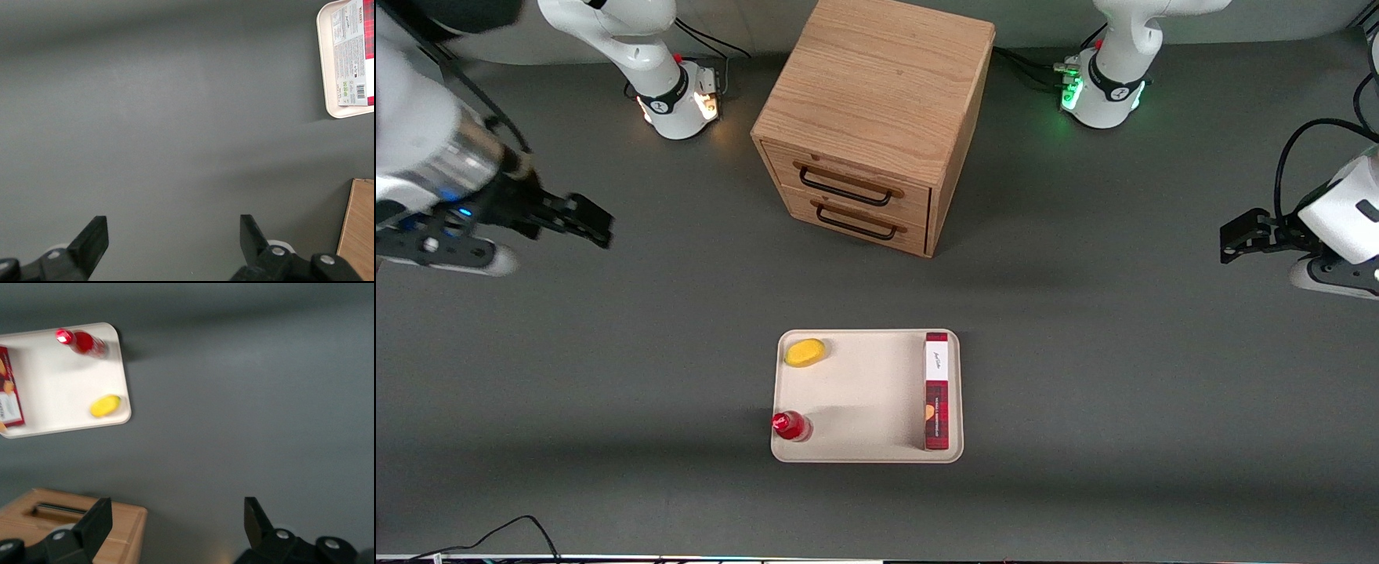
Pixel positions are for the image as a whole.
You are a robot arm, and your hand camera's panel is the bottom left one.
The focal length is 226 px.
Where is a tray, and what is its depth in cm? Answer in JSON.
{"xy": [58, 376], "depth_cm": 60.0}
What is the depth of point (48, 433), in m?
0.628
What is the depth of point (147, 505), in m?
0.679
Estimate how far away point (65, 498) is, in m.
0.623
